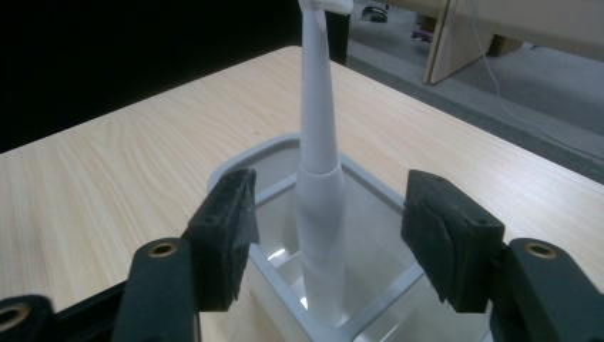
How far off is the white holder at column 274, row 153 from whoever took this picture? About 19.4 cm from the camera.
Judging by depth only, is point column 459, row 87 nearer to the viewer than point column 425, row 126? no
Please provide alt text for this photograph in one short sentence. Two dark gripper fingers flank a slender white object standing upright in a pale container on a table.
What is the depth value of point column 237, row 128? 38.4 cm from the camera.
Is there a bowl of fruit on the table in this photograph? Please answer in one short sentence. No, there is no bowl of fruit on the table.
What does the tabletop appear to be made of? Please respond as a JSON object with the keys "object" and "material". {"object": "tabletop", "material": "wood or wood-effect laminate"}
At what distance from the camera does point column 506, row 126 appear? Its depth is about 133.6 cm.
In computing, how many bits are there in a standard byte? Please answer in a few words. Eight bits
